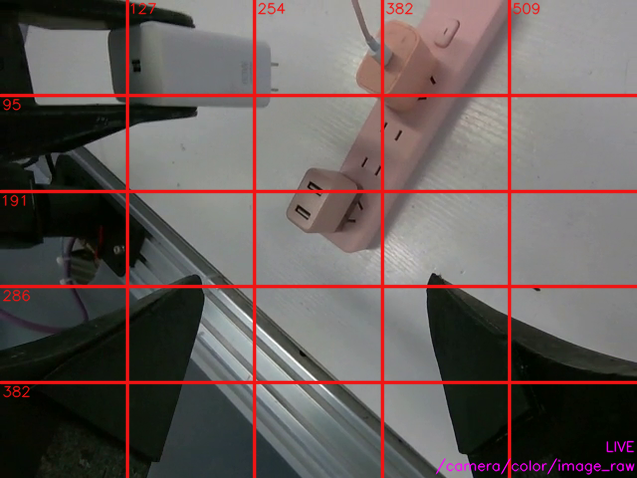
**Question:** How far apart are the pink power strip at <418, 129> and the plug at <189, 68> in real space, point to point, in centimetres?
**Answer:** 15.7 cm.

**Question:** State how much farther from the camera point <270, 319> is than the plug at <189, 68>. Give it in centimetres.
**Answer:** 20.8 cm.

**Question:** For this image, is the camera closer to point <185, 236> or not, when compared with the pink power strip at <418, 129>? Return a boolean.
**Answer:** False

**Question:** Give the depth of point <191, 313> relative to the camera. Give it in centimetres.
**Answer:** 13.8 cm.

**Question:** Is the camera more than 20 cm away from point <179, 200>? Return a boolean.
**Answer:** True

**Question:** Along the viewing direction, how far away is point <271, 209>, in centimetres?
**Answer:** 36.3 cm.

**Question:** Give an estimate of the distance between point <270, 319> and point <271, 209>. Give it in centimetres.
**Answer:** 10.3 cm.

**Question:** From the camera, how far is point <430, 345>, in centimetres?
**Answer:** 29.4 cm.

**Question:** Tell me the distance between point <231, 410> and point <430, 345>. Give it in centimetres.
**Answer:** 22.2 cm.

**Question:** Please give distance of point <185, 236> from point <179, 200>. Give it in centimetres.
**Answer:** 4.0 cm.

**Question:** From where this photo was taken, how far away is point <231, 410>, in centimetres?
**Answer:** 39.4 cm.

